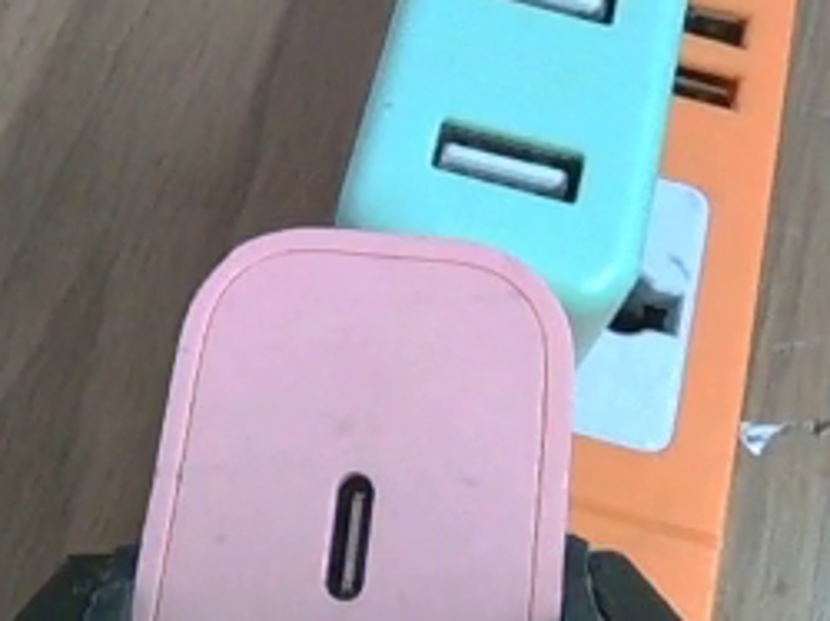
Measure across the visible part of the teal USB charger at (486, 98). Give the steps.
True size ~ 2.5 cm
Endpoints: (381, 68), (658, 149)
Size in pixels = sqrt((658 - 381)**2 + (149 - 68)**2) = 289 px
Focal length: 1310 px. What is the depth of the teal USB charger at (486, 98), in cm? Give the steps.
Distance = focal length * true size / size in pixels = 1310 * 2.5 / 289 = 11.3 cm
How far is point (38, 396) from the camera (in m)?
0.175
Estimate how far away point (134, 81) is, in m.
0.196
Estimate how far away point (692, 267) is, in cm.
15.5
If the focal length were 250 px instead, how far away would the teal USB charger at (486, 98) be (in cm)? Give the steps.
Distance = focal length * true size / size in pixels = 250 * 2.5 / 289 = 2.2 cm
